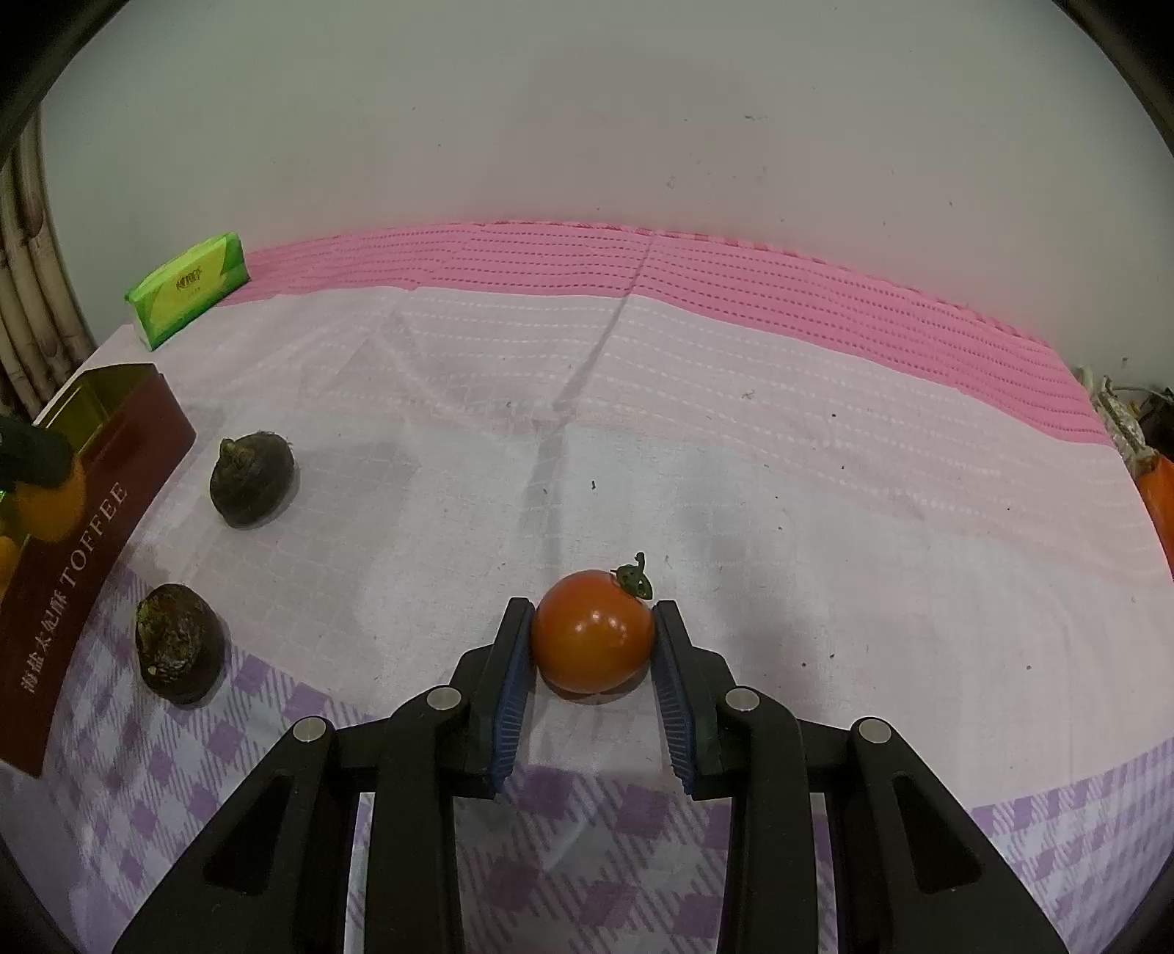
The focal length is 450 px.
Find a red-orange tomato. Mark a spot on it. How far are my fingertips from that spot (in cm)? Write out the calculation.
Where the fingertips would meet: at (592, 621), depth ≈ 12.9 cm
Red-orange tomato: at (593, 634), depth ≈ 10.1 cm
Ahead = object depth - fingertip depth = 10.1 - 12.9 = -2.8 cm
Right of the fingertips ≈ 0.0 cm
Down from the fingertips ≈ -0.5 cm
Total distance = sqrt(ahead^2 + right^2 + down^2) = sqrt((-2.8)^2 + 0.0^2 + (-0.5)^2) = 2.8 cm
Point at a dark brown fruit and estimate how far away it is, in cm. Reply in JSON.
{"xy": [250, 481], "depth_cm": 13.7}
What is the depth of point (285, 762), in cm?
5.4
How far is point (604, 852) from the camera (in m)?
0.086
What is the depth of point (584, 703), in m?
0.112
